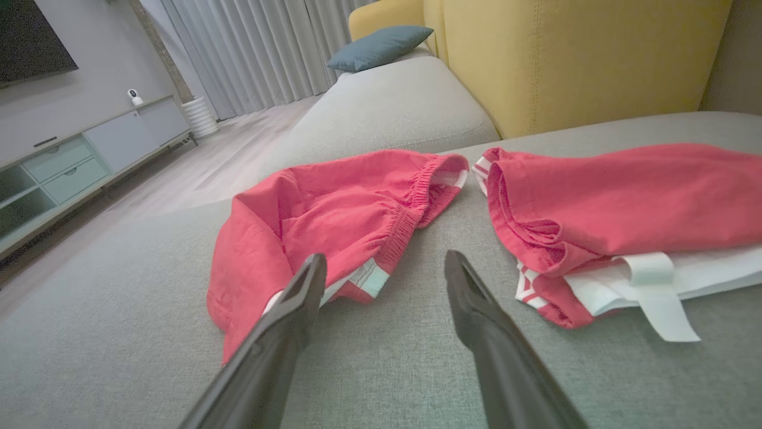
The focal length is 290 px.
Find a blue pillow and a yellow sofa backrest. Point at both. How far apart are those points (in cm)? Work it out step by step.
Blue pillow: at (382, 46), depth ≈ 148.4 cm
Yellow sofa backrest: at (562, 63), depth ≈ 44.2 cm
Difference across the image ≈ 76.1 cm
Depth difference = 148.4 - 44.2 = 104.2 cm
Distance = √(difference across the image² + depth difference²) = √(76.1² + 104.2²) = 129.0 cm
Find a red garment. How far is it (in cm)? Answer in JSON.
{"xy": [665, 197], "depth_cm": 19.5}
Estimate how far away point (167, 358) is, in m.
0.231
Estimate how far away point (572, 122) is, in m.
0.490
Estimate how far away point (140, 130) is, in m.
2.260
